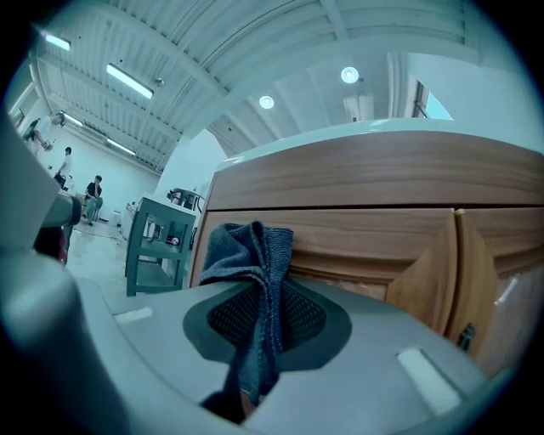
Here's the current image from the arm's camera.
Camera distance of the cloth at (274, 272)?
Around 0.085 metres
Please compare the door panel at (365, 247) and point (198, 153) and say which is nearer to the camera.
The door panel at (365, 247)
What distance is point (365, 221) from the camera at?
Around 0.080 metres
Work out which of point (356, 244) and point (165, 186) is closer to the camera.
Point (356, 244)
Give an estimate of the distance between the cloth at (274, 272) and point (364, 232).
Around 0.069 metres
